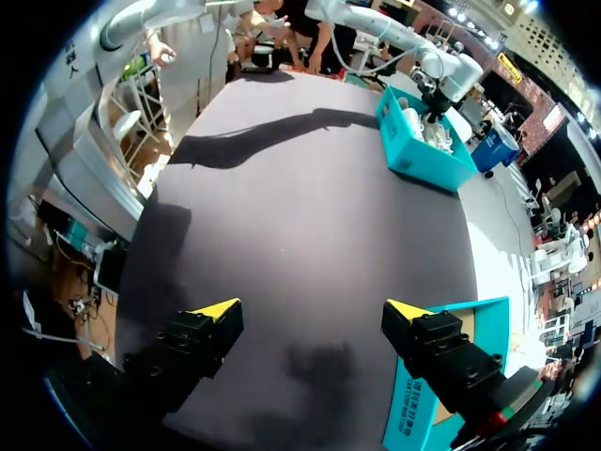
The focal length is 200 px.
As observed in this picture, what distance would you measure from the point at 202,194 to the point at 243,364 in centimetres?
37.6

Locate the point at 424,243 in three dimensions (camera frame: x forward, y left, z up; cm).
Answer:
(47.2, -29.8, -3.4)

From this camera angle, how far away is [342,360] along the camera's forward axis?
1.067 feet

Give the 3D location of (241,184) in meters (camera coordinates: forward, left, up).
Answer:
(0.436, 0.169, 0.109)

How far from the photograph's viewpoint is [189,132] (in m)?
0.477

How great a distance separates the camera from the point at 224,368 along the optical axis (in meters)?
0.276

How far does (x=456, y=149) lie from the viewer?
56.3 centimetres

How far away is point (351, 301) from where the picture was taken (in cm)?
37.8

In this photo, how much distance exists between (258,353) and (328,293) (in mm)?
180

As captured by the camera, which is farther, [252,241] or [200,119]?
[200,119]

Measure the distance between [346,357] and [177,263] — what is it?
1.278 ft

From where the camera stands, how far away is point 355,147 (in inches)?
22.26

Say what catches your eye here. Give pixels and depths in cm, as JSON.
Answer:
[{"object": "dark tabletop", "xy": [300, 215], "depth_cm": 43.3}]

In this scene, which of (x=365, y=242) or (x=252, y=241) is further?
(x=365, y=242)

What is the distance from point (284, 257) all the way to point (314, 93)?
684 mm

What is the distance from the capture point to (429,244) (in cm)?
47.5

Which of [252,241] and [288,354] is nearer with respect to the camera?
[288,354]

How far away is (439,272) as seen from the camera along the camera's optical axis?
447 mm
